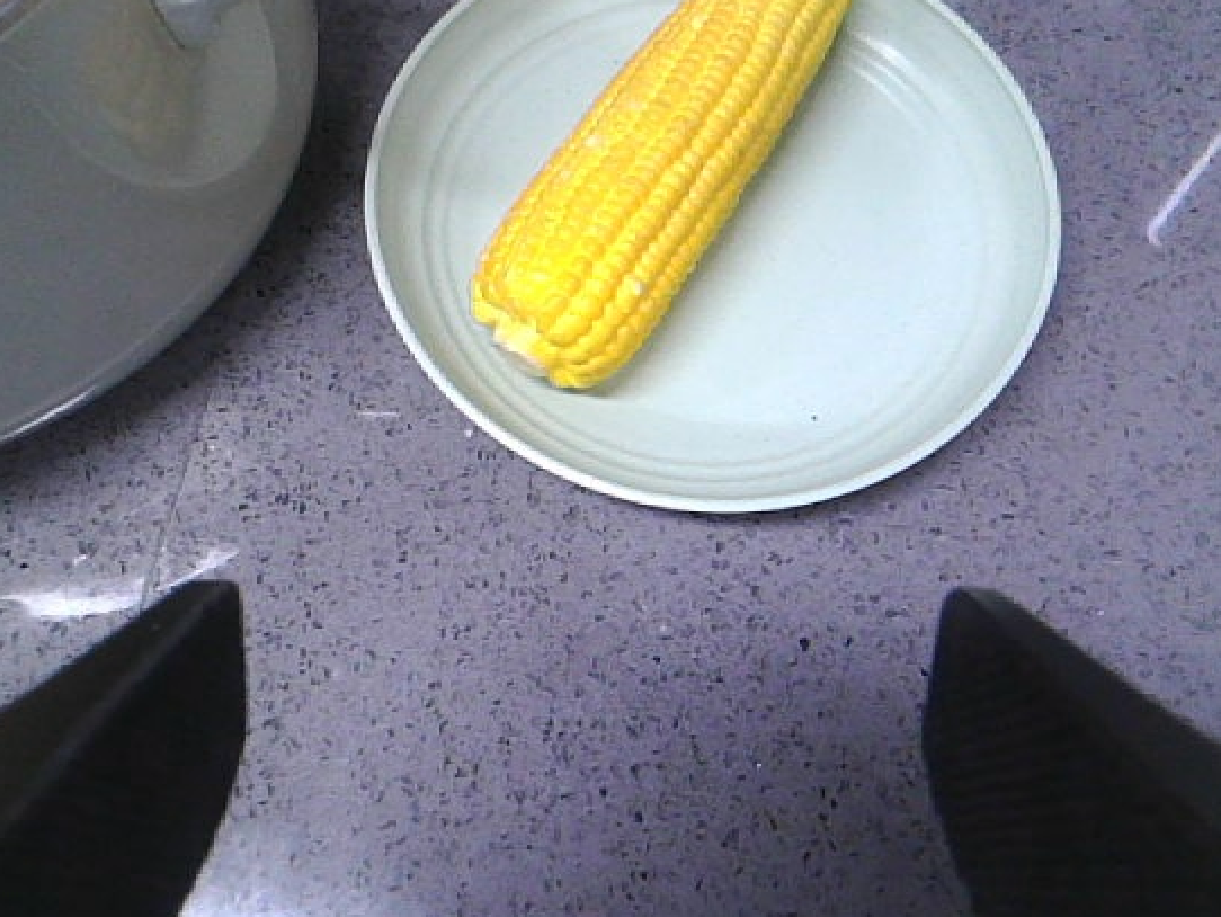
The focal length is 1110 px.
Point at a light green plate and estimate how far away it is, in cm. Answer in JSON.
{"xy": [866, 300], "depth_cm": 32.6}
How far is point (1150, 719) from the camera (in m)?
0.091
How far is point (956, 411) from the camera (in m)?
0.295
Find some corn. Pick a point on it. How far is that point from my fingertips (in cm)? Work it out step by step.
Where the fingertips would meet: pixel (602, 666), depth ≈ 12.0 cm
Corn: pixel (586, 264), depth ≈ 28.6 cm
Ahead = object depth − fingertip depth = 28.6 − 12.0 = 16.6 cm
Right of the fingertips ≈ -0.4 cm
Down from the fingertips ≈ -6.2 cm
Straight-line distance = √(ahead² + right² + down²) = √(16.6² + (-0.4)² + (-6.2)²) = 17.7 cm
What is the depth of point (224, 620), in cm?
11.1
